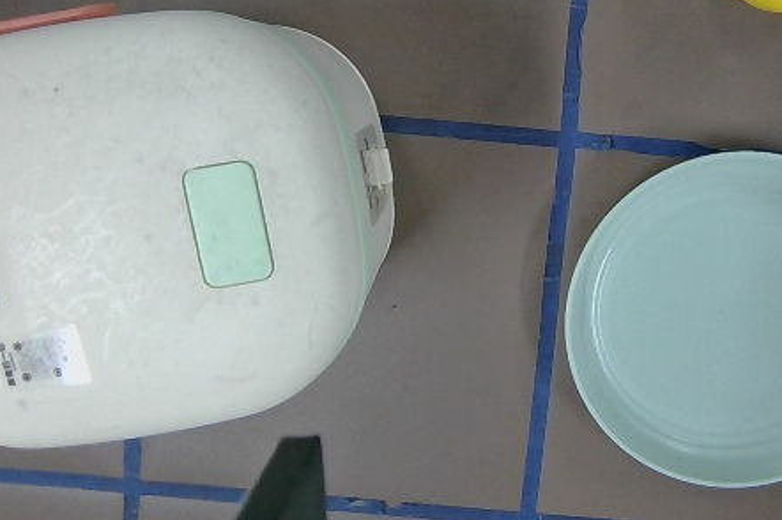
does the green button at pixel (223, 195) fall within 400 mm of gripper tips Yes.
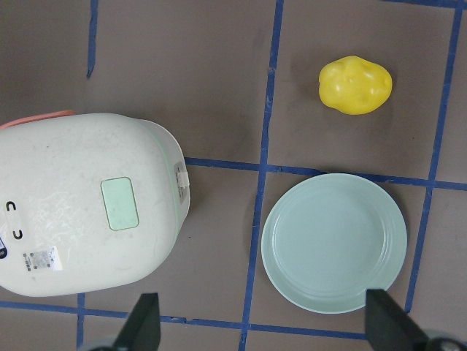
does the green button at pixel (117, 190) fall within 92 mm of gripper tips No.
